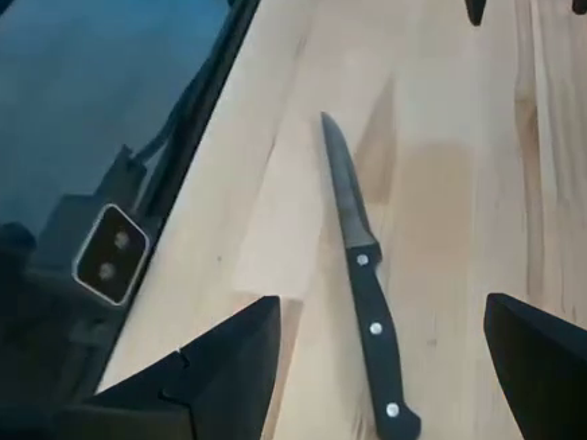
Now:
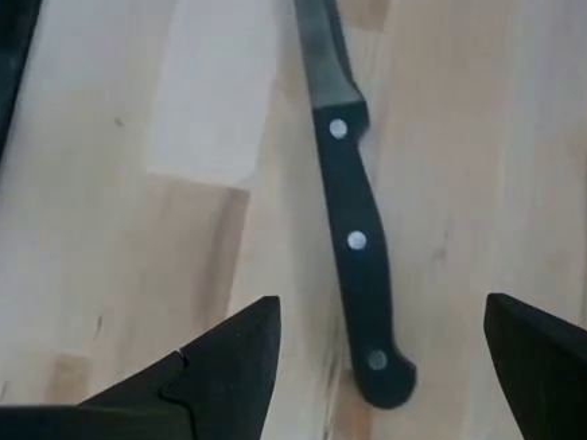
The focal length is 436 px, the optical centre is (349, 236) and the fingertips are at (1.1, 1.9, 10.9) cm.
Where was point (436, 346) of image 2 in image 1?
[434, 406]
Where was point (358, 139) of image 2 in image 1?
[375, 265]
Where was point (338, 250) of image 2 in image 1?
[363, 337]
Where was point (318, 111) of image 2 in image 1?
[349, 249]
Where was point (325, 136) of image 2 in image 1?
[353, 264]
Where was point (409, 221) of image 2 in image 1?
[411, 320]
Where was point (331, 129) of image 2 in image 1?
[358, 260]
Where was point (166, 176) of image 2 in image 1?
[247, 292]
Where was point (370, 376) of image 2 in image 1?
[387, 422]
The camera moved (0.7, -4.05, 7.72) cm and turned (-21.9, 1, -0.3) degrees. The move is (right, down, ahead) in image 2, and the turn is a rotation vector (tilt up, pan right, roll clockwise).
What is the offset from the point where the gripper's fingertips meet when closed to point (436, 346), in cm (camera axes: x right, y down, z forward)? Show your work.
In image 1: (434, 406)
Lens distortion: small
With the camera's turn undone = (434, 406) rotated by (21.9, -1, 0.3) degrees = (420, 232)
Shift in y = 232 - 346 = -114 px
Pixels from centre = 232 - 236 = -4 px
Depth = (focal length × move down - pixels from centre × move ahead) / shift = (436 × (-4.05) - (-4) × 7.72) / (-114) = (-1765.8 - (-30.88)) / (-114) = -1734.92 / (-114) = 15.2 cm
Right of the camera = (x - centre x) × depth / focal length = (436 - 349) × 15.2 / 436 = 3.0 cm
Down from the camera = (y - centre y) × depth / focal length = (346 - 236) × 15.2 / 436 = 3.8 cm
From the fingertips = (right, down, depth) - fingertips = (3.0, 3.8, 15.2) - (1.1, 1.9, 10.9) = (1.9, 1.9, 4.3) cm
Between the fingers? no
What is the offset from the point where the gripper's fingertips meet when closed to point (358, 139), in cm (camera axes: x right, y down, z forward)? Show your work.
In image 1: (375, 265)
Lens distortion: small
With the camera's turn undone = (375, 265) rotated by (21.9, -1, 0.3) degrees = (369, 94)
Shift in y = 94 - 139 = -45 px
Pixels from centre = 94 - 236 = -142 px
Depth = (focal length × move down - pixels from centre × move ahead) / shift = (436 × (-4.05) - (-142) × 7.72) / (-45) = (-1765.8 - (-1096.24)) / (-45) = -669.56 / (-45) = 14.9 cm
Right of the camera = (x - centre x) × depth / focal length = (358 - 349) × 14.9 / 436 = 0.3 cm
Down from the camera = (y - centre y) × depth / focal length = (139 - 236) × 14.9 / 436 = -3.3 cm
From the fingertips = (right, down, depth) - fingertips = (0.3, -3.3, 14.9) - (1.1, 1.9, 10.9) = (-0.8, -5.2, 4.0) cm
Between the fingers? no
